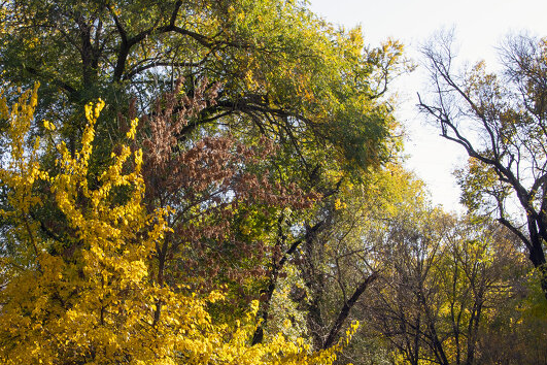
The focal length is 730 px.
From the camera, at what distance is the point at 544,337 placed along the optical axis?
502 inches

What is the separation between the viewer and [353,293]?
28.2m

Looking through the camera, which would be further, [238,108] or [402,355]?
[402,355]

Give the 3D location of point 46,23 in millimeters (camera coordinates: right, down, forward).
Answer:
(-5416, -3816, 16965)

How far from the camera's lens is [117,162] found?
449 inches

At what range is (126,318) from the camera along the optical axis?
37.3ft

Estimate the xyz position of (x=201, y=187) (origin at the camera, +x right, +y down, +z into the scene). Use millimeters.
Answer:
(-1316, 84, 13082)

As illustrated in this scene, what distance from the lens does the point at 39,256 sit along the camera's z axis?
11.1 m

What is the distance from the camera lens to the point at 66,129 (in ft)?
55.9

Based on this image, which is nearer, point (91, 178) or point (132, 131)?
point (132, 131)

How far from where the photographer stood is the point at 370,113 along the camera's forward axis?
1799 centimetres

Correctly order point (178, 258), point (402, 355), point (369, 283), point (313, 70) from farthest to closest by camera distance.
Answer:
point (402, 355) → point (369, 283) → point (313, 70) → point (178, 258)

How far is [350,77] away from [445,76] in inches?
401

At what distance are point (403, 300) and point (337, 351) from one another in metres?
14.3

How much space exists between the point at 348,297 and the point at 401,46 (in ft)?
31.6

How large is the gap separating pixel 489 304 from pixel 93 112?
25.0 metres

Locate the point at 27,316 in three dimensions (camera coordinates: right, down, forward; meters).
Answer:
(-4.01, 2.18, 11.40)

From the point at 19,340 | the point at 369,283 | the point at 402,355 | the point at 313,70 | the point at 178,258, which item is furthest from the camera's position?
the point at 402,355

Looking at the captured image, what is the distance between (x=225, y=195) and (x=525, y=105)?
654 inches

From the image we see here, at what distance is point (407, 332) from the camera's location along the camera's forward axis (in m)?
28.8

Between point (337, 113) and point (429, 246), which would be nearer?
point (337, 113)

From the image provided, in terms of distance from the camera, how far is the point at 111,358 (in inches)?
437

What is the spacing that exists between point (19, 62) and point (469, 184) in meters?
17.9
